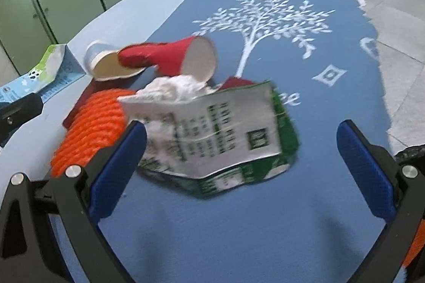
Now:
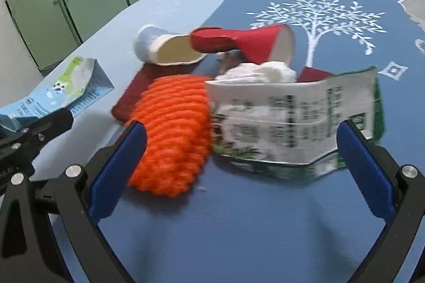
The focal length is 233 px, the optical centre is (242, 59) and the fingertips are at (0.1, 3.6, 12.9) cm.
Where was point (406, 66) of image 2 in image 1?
[345, 70]
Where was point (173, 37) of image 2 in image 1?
[107, 54]
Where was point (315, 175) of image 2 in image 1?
[217, 188]
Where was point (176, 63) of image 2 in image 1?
[114, 77]
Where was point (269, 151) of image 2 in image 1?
[168, 163]
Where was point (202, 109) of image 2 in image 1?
[121, 122]
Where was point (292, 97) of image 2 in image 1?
[173, 114]
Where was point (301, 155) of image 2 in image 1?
[193, 169]
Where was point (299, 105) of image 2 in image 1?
[180, 122]
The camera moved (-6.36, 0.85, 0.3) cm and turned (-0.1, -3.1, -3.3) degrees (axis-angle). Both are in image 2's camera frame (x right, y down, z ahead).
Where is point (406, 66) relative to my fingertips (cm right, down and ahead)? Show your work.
In image 1: (345, 70)
Lens distortion: too large to triangulate
Depth by eye ≈ 20.5 cm
Right of the camera ≈ 17.7 cm
Down from the camera ≈ 0.8 cm
From the fingertips = (right, down, depth) - fingertips = (17.7, 0.8, 20.5) - (0.1, 3.6, 12.9) = (17.6, -2.8, 7.6) cm
Between the fingers? no
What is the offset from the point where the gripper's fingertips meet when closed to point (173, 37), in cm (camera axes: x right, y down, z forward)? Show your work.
In image 1: (107, 54)
Lens distortion: too large to triangulate
Depth by eye ≈ 23.2 cm
Right of the camera ≈ -7.1 cm
Down from the camera ≈ -2.3 cm
From the fingertips = (right, down, depth) - fingertips = (-7.1, -2.3, 23.2) - (0.1, 3.6, 12.9) = (-7.2, -5.9, 10.3) cm
Between the fingers? no
